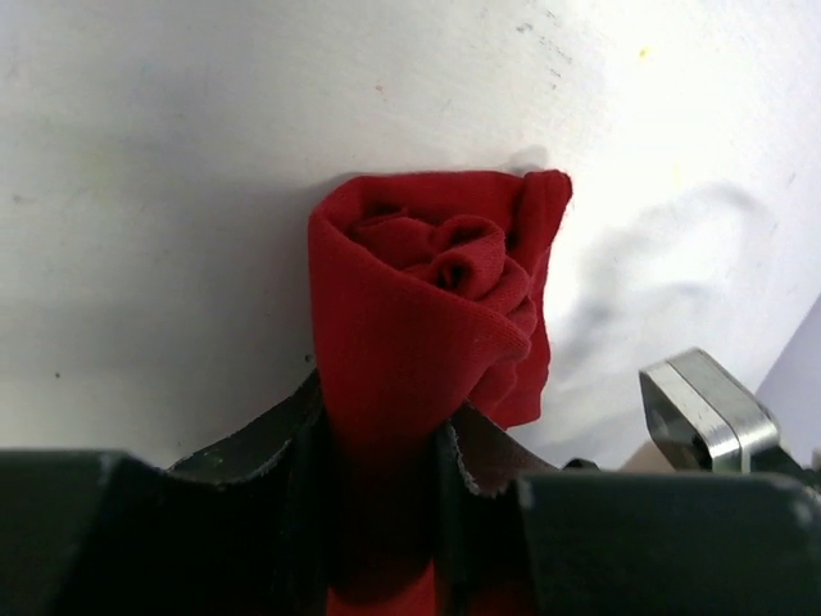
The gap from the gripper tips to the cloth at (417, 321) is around 1.9 in.
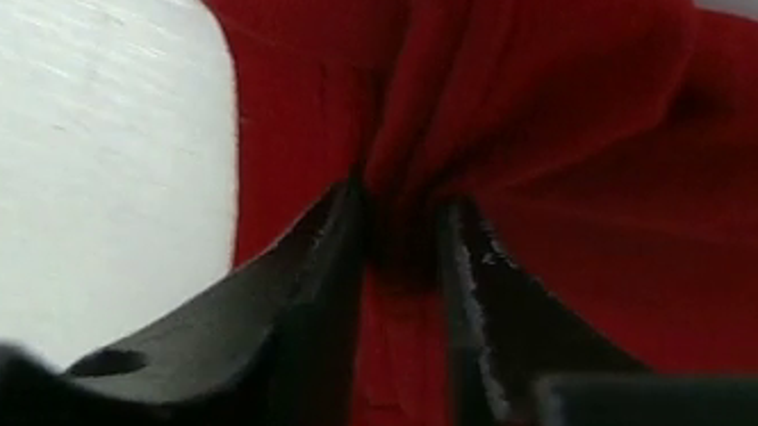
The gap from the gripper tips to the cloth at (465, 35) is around 1.3 in.
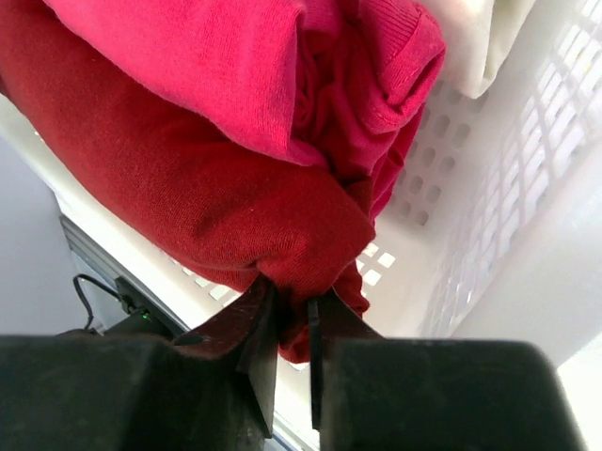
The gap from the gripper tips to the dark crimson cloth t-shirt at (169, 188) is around 2.2 in.
